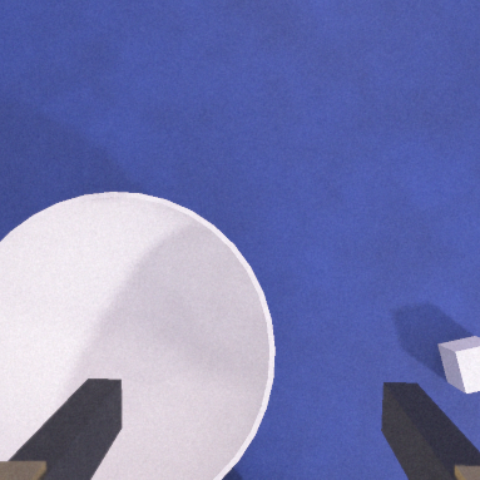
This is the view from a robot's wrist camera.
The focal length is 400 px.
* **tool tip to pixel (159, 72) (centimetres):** 27.0
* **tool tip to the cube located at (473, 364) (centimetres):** 19.5
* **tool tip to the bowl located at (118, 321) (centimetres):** 18.9
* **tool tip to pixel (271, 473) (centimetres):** 19.0
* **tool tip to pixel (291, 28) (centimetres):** 28.6
